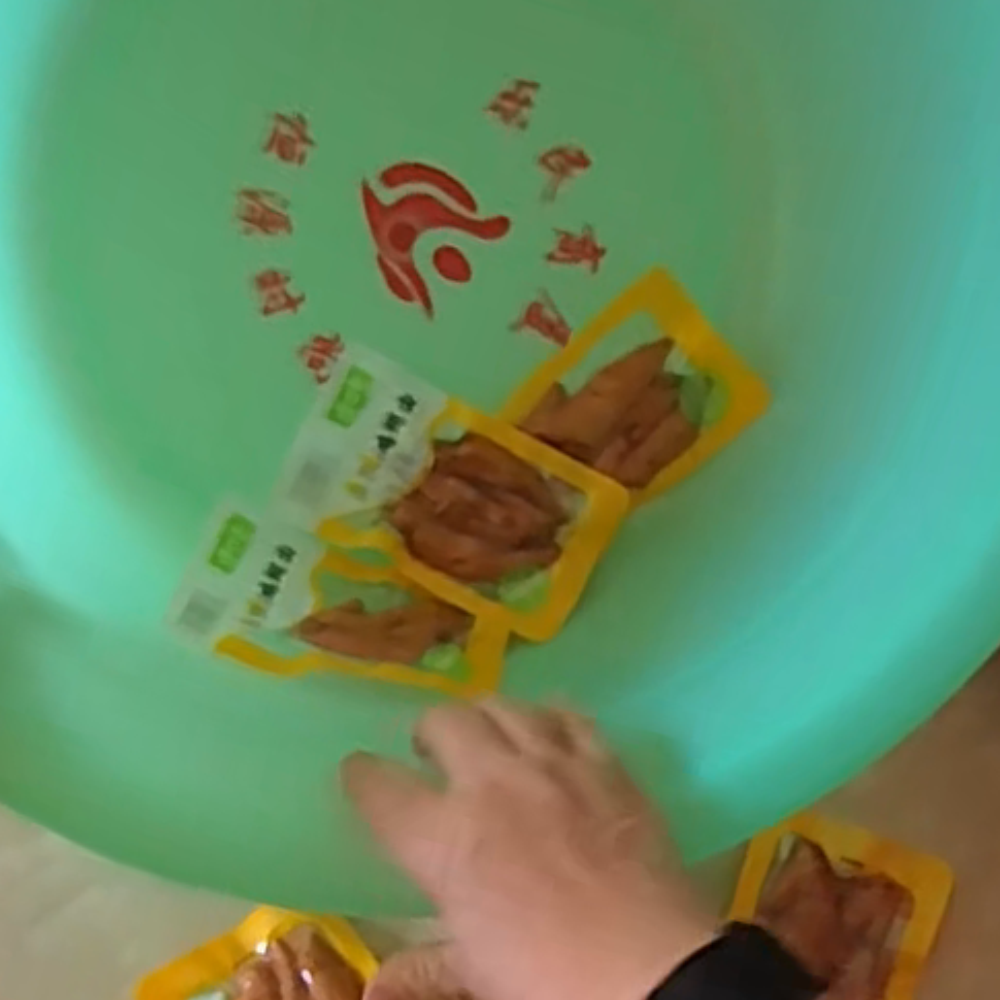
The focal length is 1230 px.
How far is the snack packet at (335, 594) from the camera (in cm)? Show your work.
Endpoints: (192, 562), (490, 689)
True size ~ 13.7 cm
Size in pixels = sqrt((490 - 192)**2 + (689 - 562)**2) = 324 px
Depth = focal length * true size / size in pixels = 1230 * 13.7 / 324 = 52.0 cm
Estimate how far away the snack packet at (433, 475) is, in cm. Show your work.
Endpoints: (305, 421), (591, 575)
True size ~ 14.1 cm
Size in pixels = sqrt((591 - 305)**2 + (575 - 421)**2) = 325 px
Depth = focal length * true size / size in pixels = 1230 * 14.1 / 325 = 53.4 cm
